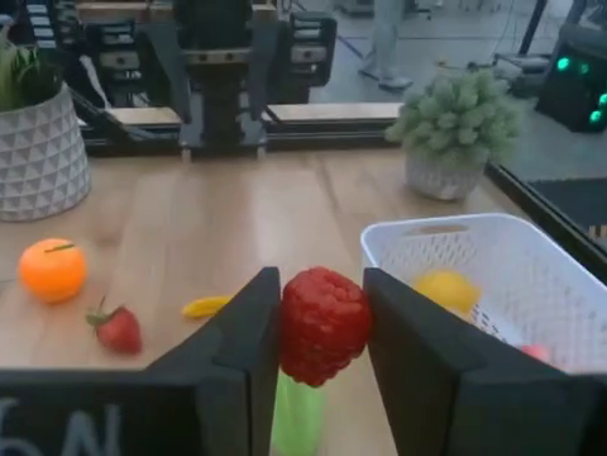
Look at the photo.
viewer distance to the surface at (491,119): 18.3 inches.
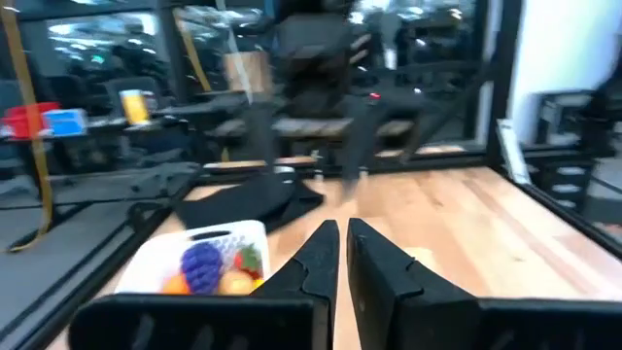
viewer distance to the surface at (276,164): 10.6 inches.
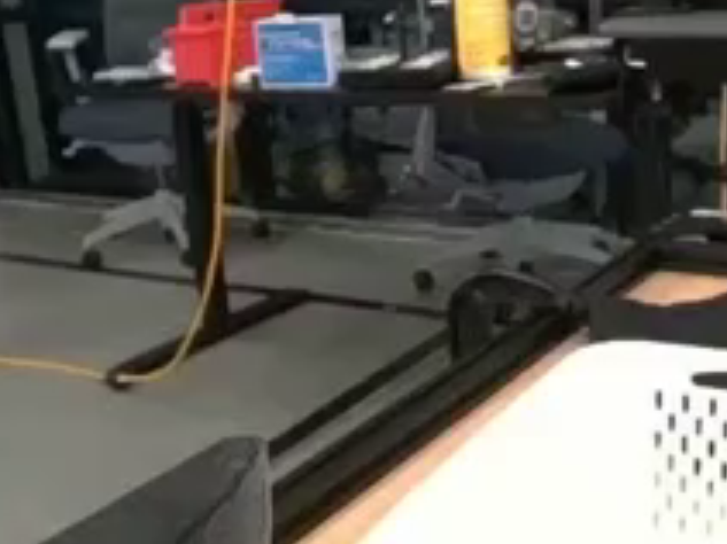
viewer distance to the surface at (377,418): 22.0 inches.
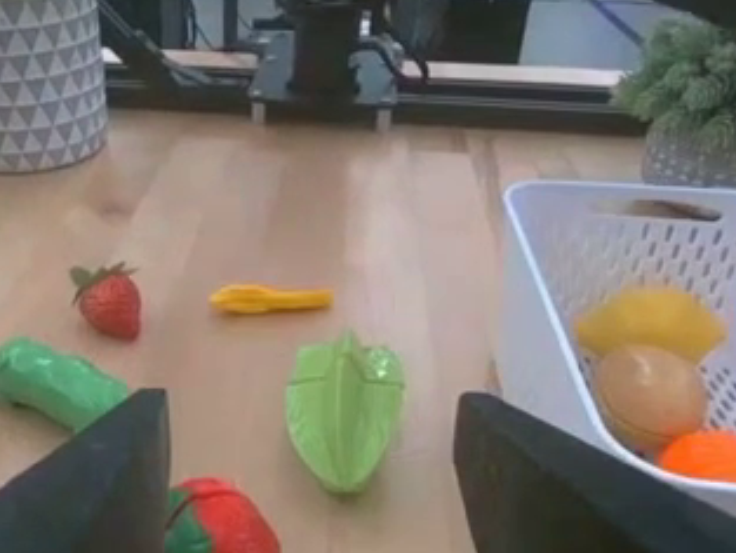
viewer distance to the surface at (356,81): 27.0 inches.
